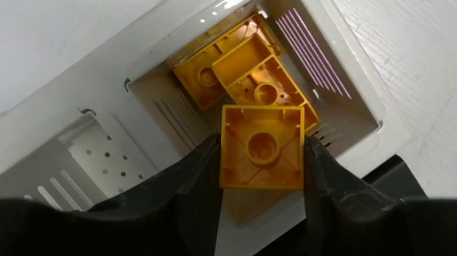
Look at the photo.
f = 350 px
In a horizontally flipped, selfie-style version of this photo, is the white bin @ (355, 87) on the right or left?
left
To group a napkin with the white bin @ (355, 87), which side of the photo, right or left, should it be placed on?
right
